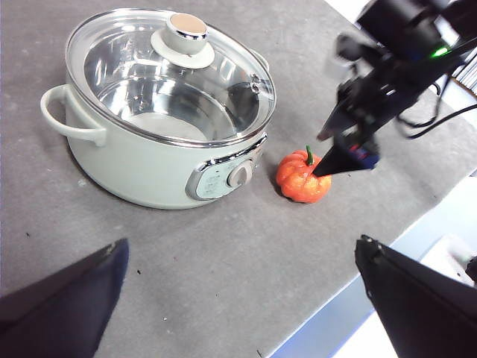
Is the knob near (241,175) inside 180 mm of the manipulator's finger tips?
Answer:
nope
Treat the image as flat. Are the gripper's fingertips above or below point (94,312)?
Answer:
above
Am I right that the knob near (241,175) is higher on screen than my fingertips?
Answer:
yep
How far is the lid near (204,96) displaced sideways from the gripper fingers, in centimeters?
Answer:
left by 5.7 cm
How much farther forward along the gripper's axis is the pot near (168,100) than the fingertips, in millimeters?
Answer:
around 410 mm
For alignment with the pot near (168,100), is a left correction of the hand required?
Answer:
yep
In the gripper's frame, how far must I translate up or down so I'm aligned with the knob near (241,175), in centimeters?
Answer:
down by 6.5 cm
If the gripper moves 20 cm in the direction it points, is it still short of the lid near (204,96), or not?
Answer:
yep
